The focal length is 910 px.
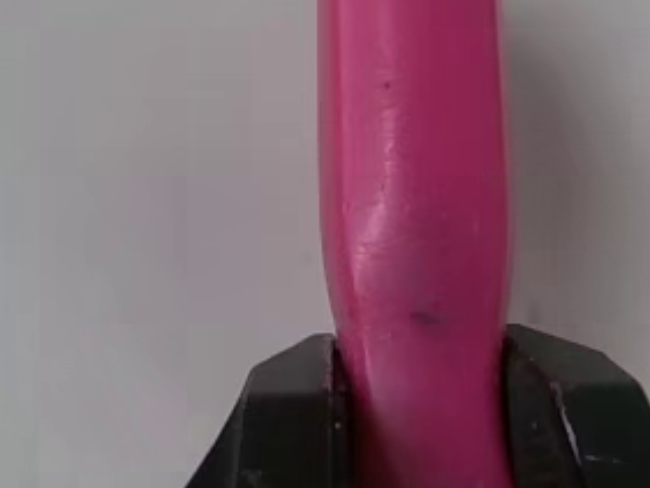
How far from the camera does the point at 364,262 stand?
0.088 meters

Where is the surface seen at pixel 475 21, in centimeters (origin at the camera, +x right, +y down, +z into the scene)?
(1.6, -2.3, 9.5)

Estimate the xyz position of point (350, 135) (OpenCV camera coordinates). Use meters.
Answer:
(0.003, -0.011, 0.093)

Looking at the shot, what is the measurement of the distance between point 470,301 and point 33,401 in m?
0.066

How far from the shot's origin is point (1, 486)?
0.391 feet

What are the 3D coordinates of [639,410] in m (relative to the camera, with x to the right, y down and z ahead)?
(0.026, 0.014, 0.074)

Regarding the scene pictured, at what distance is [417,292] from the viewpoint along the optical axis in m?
0.087

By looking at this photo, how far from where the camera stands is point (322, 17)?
101mm

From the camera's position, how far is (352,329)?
88mm

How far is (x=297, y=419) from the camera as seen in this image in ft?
0.246

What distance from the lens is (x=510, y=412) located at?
0.086 metres

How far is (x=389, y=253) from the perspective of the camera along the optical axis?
88 millimetres

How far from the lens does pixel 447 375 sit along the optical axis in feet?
0.280
